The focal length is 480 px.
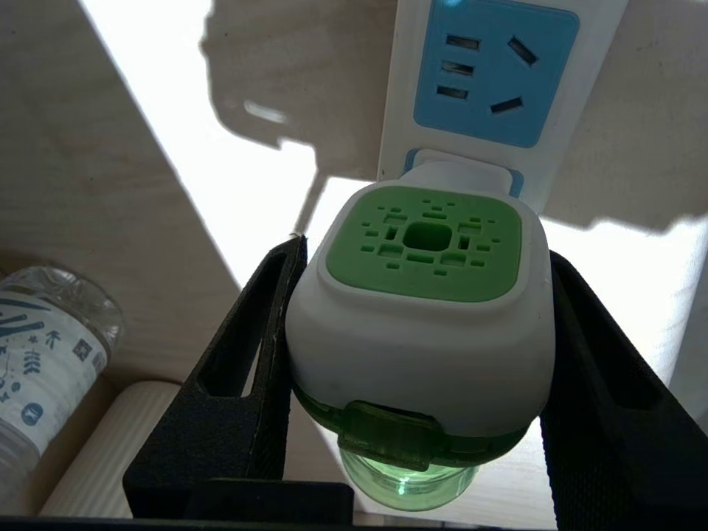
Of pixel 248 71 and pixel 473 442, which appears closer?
pixel 473 442

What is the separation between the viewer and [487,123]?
118 millimetres

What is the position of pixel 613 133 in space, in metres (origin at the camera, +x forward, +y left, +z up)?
(0.150, -0.082, 0.042)

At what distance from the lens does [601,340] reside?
85 mm

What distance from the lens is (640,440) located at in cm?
6.5

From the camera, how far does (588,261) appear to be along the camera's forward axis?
0.604 ft

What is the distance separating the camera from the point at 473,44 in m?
0.11

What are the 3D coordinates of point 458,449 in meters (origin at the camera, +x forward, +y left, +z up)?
(0.079, -0.017, -0.031)

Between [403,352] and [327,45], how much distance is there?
115mm

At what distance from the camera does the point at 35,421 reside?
22.4 centimetres

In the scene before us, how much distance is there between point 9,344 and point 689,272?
29.1 cm

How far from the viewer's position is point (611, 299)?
0.19 meters

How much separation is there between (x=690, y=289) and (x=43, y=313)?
29.0 centimetres

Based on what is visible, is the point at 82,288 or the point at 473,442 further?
the point at 82,288

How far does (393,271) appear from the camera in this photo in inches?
3.20

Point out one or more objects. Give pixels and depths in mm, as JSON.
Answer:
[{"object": "white power strip", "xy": [489, 81], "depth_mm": 112}]

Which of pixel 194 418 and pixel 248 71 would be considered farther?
pixel 248 71

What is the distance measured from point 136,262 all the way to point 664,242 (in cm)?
23.4
